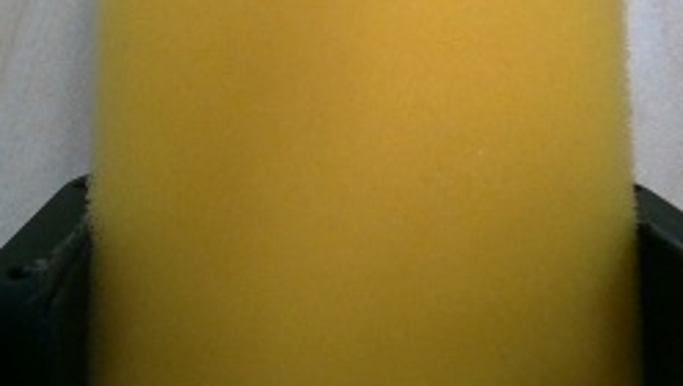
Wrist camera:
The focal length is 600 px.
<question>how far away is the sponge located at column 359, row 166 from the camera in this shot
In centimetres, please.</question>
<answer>Approx. 7.0 cm</answer>
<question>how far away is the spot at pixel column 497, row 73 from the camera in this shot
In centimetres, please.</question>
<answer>Approx. 7.2 cm</answer>
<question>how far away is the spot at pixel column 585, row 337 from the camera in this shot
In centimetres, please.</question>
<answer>Approx. 7.7 cm</answer>
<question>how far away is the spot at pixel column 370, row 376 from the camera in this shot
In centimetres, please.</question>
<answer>Approx. 7.1 cm</answer>
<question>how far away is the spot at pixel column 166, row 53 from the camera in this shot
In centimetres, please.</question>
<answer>Approx. 6.9 cm</answer>
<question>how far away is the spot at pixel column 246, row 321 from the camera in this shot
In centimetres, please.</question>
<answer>Approx. 7.0 cm</answer>
